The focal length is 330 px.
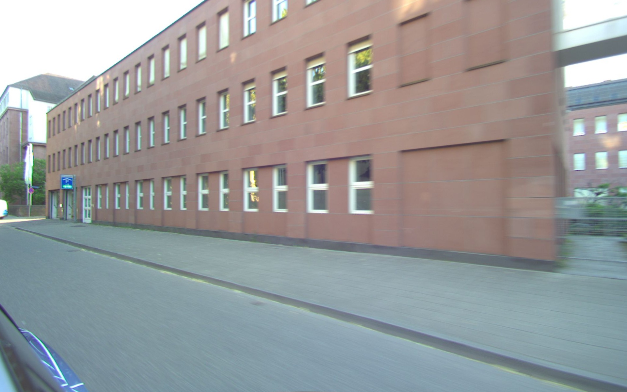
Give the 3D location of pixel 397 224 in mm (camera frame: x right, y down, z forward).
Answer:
(2125, 682, 7799)

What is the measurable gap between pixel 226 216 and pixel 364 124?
6.50 m

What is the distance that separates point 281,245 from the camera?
1021cm

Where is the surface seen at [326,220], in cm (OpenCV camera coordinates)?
(52, 71, 926)

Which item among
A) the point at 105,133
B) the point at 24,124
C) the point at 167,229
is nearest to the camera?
the point at 167,229

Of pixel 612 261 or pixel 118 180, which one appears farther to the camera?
pixel 118 180

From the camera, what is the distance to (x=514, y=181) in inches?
247

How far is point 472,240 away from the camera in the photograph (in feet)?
22.4

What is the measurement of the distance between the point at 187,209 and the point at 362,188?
27.8 feet

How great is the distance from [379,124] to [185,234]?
9.70 m

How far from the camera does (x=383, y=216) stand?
8.02 m

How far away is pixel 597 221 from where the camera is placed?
575 centimetres

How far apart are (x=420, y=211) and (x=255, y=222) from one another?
5776 mm

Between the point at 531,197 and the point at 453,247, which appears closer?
the point at 531,197

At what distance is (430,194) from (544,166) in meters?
2.15

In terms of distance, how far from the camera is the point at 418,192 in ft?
24.8

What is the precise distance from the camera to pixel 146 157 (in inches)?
646

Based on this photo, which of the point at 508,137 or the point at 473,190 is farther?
the point at 473,190

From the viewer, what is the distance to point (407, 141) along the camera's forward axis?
766cm

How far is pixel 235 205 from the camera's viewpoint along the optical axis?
11.8m

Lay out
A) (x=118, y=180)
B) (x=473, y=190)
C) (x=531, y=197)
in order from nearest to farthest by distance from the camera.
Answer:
(x=531, y=197), (x=473, y=190), (x=118, y=180)

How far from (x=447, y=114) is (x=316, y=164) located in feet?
12.7

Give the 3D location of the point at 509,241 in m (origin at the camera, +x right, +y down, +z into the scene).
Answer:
(3.95, 0.89, 6.40)
